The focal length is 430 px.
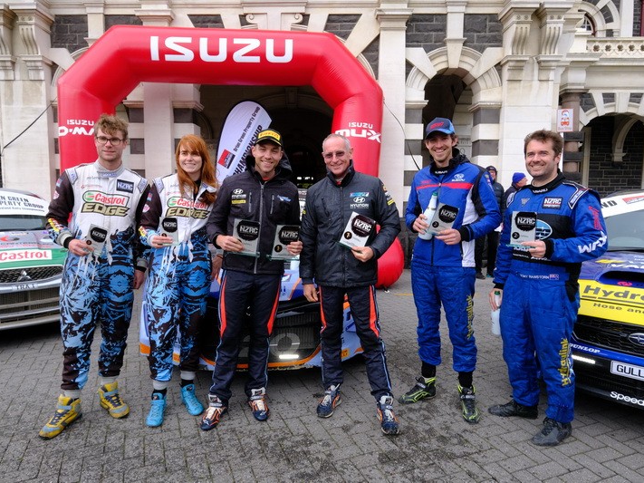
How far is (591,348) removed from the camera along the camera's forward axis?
117 inches

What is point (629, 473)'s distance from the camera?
249 centimetres

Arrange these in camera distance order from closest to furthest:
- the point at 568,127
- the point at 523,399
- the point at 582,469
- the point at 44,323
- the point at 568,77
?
the point at 582,469
the point at 523,399
the point at 44,323
the point at 568,127
the point at 568,77

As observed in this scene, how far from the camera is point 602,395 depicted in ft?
9.58

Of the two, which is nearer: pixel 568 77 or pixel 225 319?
pixel 225 319

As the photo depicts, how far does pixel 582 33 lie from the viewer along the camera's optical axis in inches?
429

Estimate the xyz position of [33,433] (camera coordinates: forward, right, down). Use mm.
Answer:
(2838, -1923, 1281)

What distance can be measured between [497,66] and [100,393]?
363 inches

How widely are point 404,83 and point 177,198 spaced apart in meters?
7.07

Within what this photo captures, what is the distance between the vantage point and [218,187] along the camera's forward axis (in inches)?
127

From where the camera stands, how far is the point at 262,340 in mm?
3125

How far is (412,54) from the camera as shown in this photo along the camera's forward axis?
29.2 feet

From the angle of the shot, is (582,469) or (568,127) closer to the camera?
(582,469)

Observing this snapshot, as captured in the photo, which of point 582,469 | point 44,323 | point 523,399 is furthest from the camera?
point 44,323

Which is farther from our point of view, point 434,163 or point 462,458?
point 434,163

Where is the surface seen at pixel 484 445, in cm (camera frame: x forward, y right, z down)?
(277, 103, 130)

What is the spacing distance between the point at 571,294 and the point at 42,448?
3.50 meters

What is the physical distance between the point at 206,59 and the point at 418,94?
4.30 meters

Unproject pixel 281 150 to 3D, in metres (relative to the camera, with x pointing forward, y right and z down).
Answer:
(3.08, -0.29, -0.65)

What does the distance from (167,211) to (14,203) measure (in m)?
3.91

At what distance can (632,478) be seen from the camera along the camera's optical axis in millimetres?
2450

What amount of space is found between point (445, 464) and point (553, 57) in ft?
28.9

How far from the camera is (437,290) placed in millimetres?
3282
